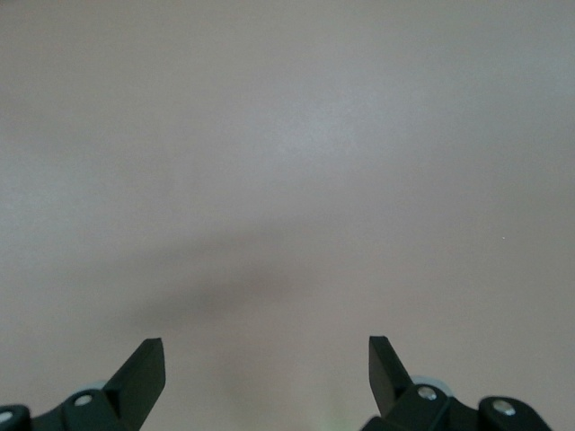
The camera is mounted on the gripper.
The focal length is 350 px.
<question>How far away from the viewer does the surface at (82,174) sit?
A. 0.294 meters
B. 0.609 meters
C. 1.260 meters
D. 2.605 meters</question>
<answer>B</answer>
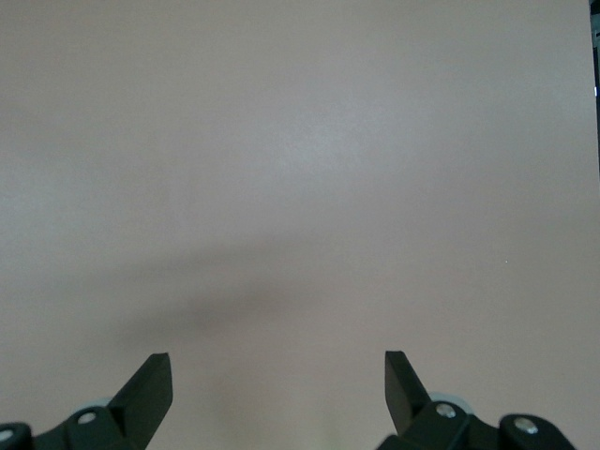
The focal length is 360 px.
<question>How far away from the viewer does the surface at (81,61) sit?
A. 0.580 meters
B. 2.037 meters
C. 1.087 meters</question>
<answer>A</answer>
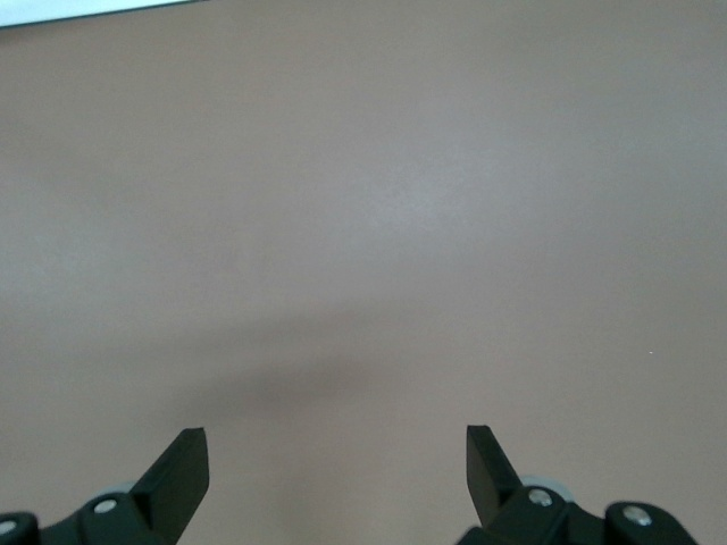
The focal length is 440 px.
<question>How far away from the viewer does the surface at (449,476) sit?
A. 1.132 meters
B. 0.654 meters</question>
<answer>B</answer>
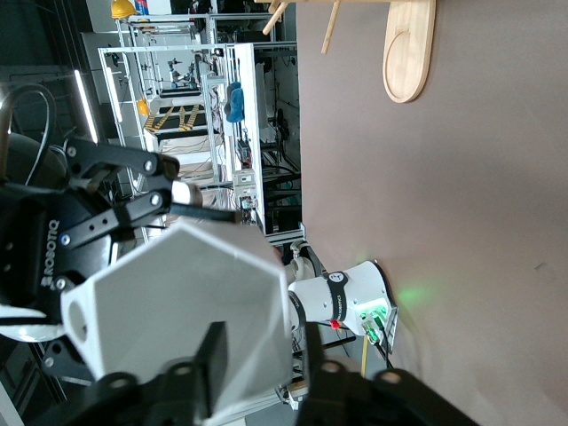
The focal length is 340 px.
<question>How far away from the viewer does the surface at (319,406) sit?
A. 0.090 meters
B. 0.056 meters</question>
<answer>A</answer>
